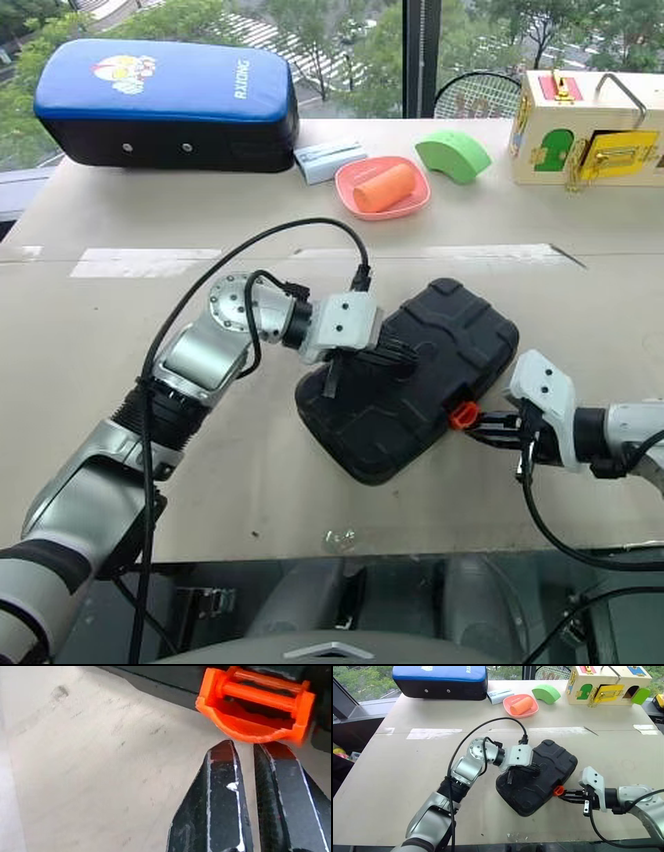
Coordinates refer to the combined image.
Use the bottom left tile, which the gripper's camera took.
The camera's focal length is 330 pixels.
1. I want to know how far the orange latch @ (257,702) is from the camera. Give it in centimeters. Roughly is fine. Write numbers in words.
Eight centimetres
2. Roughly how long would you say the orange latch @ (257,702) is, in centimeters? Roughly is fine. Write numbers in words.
Three centimetres
